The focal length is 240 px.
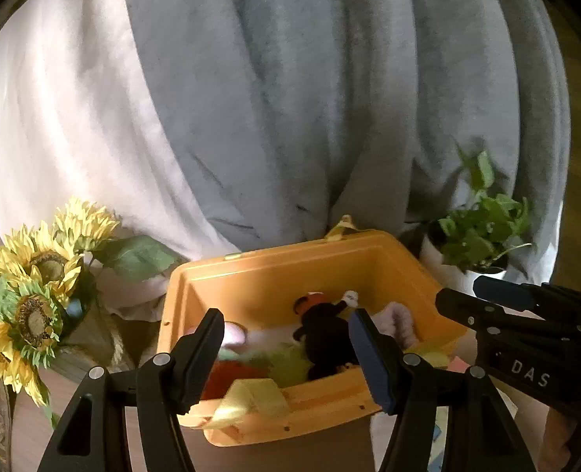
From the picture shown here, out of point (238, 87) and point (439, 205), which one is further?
point (439, 205)

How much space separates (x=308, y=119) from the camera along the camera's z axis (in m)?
0.260

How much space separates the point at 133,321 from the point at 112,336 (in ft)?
0.549

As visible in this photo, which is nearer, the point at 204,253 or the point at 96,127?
the point at 96,127

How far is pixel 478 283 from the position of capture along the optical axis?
0.147 m

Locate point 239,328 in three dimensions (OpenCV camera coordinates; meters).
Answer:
(-0.072, 0.129, 0.315)

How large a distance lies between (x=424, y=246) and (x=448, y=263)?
9.7cm

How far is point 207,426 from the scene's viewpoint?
12.9 centimetres

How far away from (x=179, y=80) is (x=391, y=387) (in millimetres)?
301

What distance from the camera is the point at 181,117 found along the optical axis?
240 millimetres

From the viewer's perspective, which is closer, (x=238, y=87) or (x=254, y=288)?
(x=238, y=87)

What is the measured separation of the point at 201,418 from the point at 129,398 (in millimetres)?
105

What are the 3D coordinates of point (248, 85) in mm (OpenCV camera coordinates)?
(-42, -152, 207)

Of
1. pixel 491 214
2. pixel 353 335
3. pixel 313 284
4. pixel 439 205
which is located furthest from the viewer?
pixel 439 205

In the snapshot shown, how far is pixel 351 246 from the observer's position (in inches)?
12.14

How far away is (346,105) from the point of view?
0.994 ft

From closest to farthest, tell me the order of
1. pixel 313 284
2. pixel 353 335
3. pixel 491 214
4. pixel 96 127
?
pixel 353 335 < pixel 96 127 < pixel 491 214 < pixel 313 284

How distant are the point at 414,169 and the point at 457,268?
198 mm

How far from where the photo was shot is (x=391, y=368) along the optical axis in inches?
2.69

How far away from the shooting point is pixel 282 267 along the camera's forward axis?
29.4 cm

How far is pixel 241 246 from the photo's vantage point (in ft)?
1.339

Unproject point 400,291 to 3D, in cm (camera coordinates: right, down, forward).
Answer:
(13.8, 6.8, 27.5)

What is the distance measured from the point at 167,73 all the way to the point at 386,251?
35.3 centimetres
